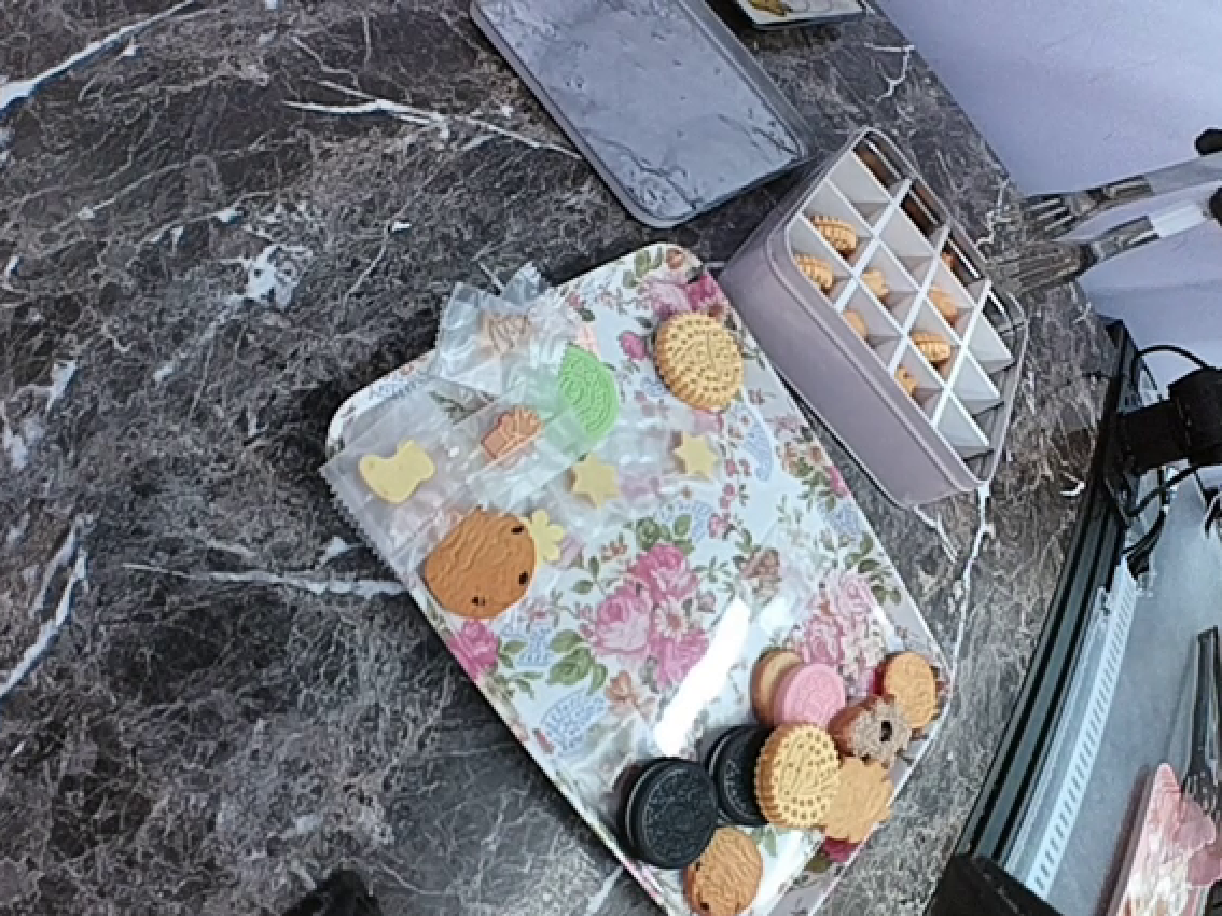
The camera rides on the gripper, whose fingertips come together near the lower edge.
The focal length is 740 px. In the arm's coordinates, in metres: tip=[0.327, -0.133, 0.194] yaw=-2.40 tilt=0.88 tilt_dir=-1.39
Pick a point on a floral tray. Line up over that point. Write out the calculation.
Floral tray: at (615, 669)
Where the gripper would land: (387, 800)
Gap right in the image ~ 0.089 m
Gap up in the image ~ 0.053 m
Image right, in the arm's axes = (cos(yaw), sin(yaw)) = (cos(-2.40), sin(-2.40)) = (-0.737, -0.675)
Image up, in the arm's axes = (-sin(yaw), cos(yaw)) = (0.675, -0.737)
Move = gap right * image right + gap up * image up = 0.089 * (-0.737, -0.675) + 0.053 * (0.675, -0.737) = (-0.030, -0.099) m
Target = tip + move = (0.327, -0.133) + (-0.030, -0.099) = (0.297, -0.232) m
Length of the move = sqrt((-0.030)**2 + (-0.099)**2) = 0.103 m
Lined up before the move (within 0.02 m)? 0.103 >= 0.02, so no
